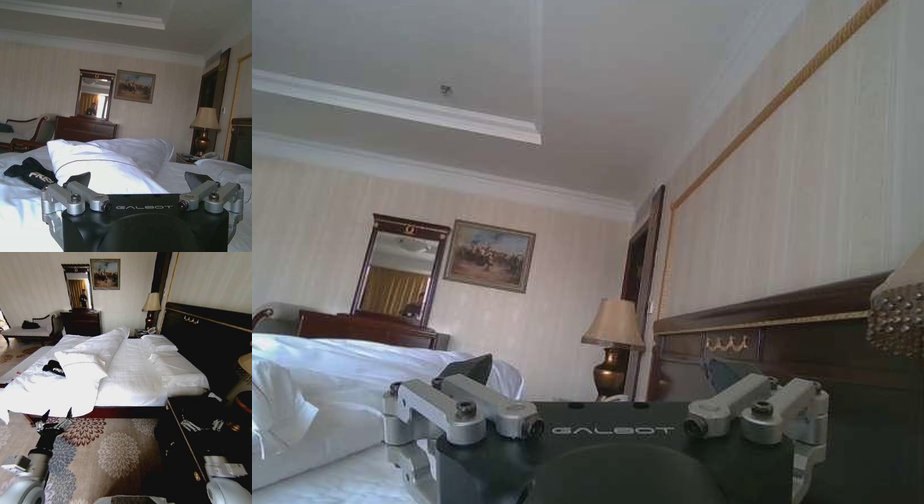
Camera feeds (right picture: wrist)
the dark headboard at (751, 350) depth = 1.36 metres.
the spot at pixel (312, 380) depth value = 1.12 metres.
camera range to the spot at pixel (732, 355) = 1.48 metres.
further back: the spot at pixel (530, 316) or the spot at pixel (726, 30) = The spot at pixel (530, 316).
